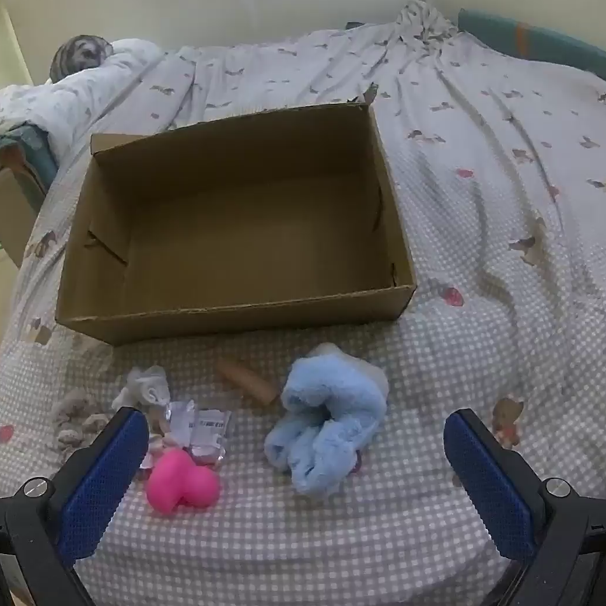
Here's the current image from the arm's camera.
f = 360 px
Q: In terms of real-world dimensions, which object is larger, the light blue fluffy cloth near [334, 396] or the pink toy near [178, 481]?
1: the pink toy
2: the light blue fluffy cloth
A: 2: the light blue fluffy cloth
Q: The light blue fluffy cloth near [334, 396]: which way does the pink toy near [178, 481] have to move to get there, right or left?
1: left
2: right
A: 2: right
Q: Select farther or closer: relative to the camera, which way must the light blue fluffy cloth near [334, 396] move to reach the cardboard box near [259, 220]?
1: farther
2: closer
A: 1: farther
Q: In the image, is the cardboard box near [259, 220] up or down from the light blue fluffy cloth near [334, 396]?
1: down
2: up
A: 2: up
